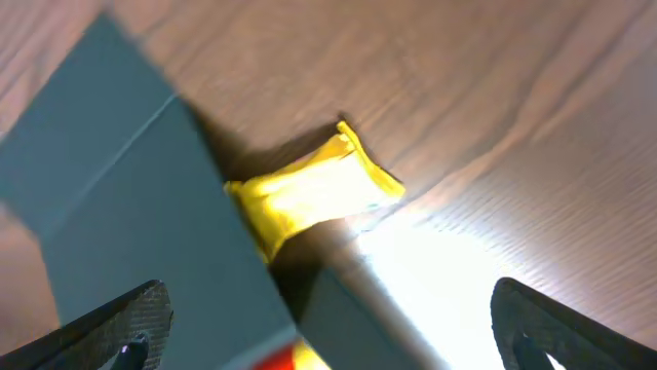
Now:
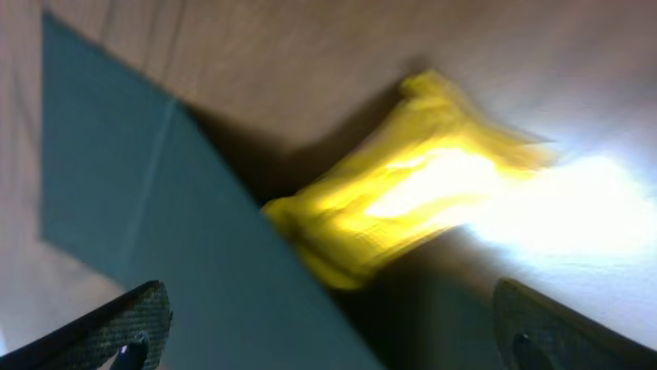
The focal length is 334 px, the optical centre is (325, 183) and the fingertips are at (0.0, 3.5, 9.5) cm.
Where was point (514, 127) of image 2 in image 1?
[385, 169]
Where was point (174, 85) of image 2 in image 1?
[182, 84]
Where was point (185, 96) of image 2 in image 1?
[187, 93]
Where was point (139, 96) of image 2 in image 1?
[151, 83]
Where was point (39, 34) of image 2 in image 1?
[89, 22]
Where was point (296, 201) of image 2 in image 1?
[246, 186]
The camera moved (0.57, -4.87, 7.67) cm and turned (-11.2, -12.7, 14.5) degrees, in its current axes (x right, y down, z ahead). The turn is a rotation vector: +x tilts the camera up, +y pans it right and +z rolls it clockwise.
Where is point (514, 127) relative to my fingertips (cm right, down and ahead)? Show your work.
Same point in image 1: (385, 169)
Lens distortion: small
With the camera's turn undone = (385, 169) rotated by (11.2, 12.7, -14.5) degrees = (454, 73)
Shift in x = 454 - 514 = -60 px
Pixels from centre = 454 - 325 = 129 px
Depth = (focal length · move right - pixels from centre · move ahead) / shift = (334 · 0.57 - 129 · 7.67) / (-60) = (190.38 - 989.43) / (-60) = -799.05 / (-60) = 13.3 cm
Right of the camera = (x - centre x) · depth / focal length = (514 - 325) · 13.3 / 334 = 7.5 cm
Down from the camera = (y - centre y) · depth / focal length = (127 - 183) · 13.3 / 334 = -2.2 cm
From the fingertips = (right, down, depth) - fingertips = (7.5, -2.2, 13.3) - (0.0, 3.5, 9.5) = (7.5, -5.7, 3.8) cm
Between the fingers? no
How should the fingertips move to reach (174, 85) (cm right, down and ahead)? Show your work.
Same point in image 1: (182, 84)
Lens distortion: small
With the camera's turn undone = (182, 84) rotated by (11.2, 12.7, -14.5) degrees = (229, 50)
Shift in x = 229 - 174 = 55 px
Pixels from centre = 229 - 325 = -96 px
Depth = (focal length · move right - pixels from centre · move ahead) / shift = (334 · 0.57 - (-96) · 7.67) / 55 = (190.38 - (-736.32)) / 55 = 926.7 / 55 = 16.8 cm
Right of the camera = (x - centre x) · depth / focal length = (174 - 325) · 16.8 / 334 = -7.6 cm
Down from the camera = (y - centre y) · depth / focal length = (85 - 183) · 16.8 / 334 = -4.9 cm
From the fingertips = (right, down, depth) - fingertips = (-7.6, -4.9, 16.8) - (0.0, 3.5, 9.5) = (-7.6, -8.4, 7.3) cm
Between the fingers? no
